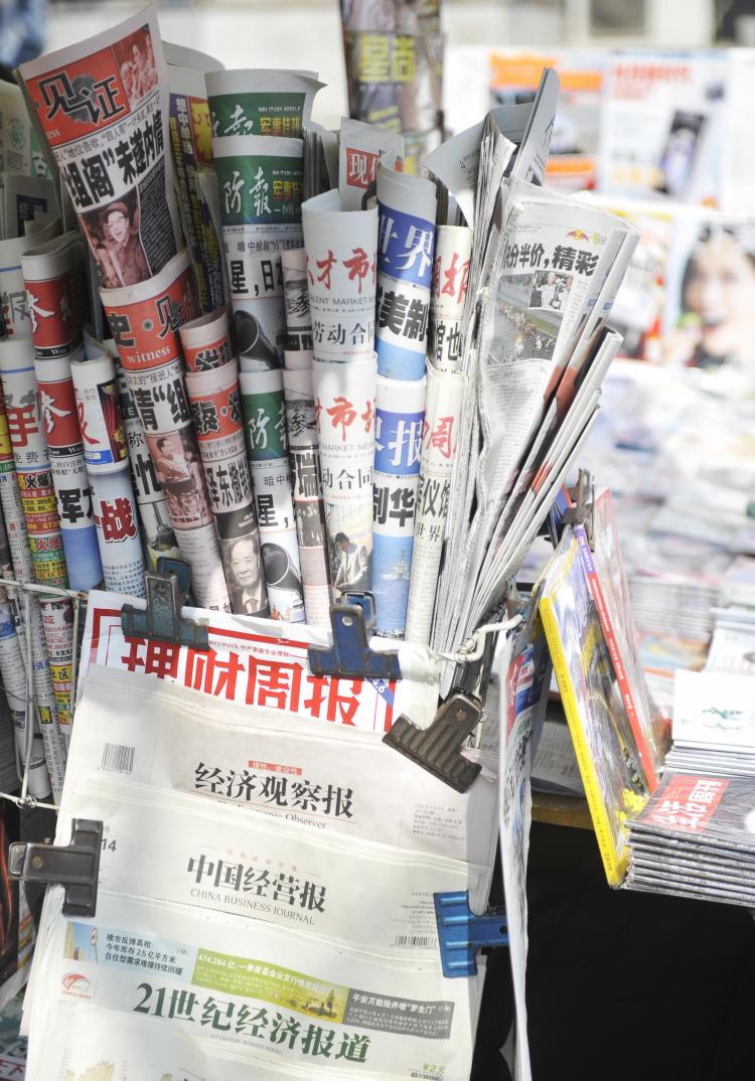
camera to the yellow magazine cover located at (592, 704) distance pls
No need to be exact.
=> About 122 centimeters.
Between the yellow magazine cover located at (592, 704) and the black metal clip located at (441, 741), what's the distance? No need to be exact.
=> About 18 centimeters.
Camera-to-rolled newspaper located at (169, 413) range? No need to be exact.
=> About 110 centimeters.
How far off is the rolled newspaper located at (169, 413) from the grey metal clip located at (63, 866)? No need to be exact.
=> About 36 centimeters.
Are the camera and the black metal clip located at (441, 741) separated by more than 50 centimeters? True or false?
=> True.
